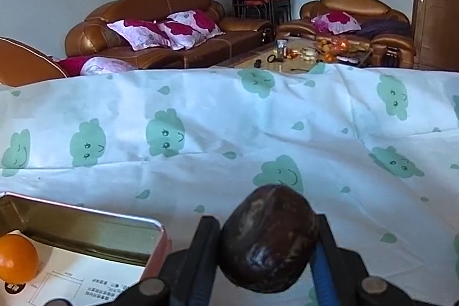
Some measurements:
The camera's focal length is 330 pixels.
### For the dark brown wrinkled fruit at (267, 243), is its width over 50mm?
No

